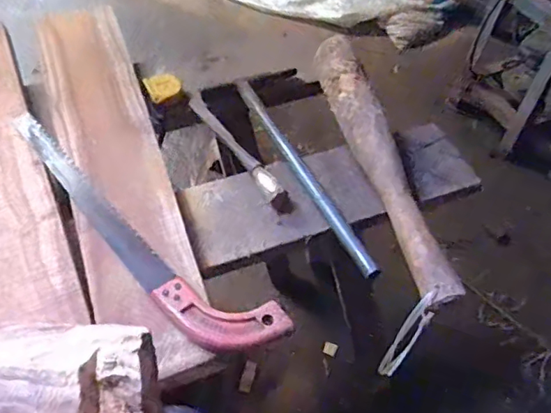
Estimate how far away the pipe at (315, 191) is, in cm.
72.7
